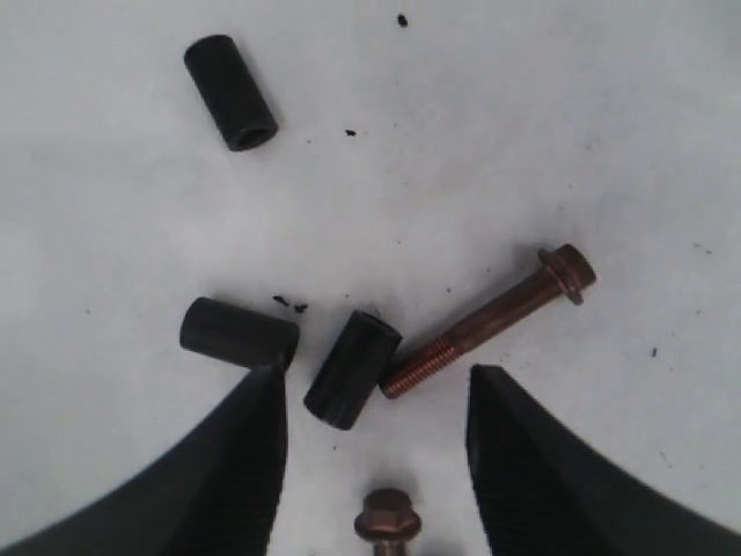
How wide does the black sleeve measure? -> About 1.7 centimeters, judging by the image.
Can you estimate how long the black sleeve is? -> About 3.3 centimeters, I think.
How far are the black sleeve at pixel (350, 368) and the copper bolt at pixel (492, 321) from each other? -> About 4.5 centimeters, straight-line.
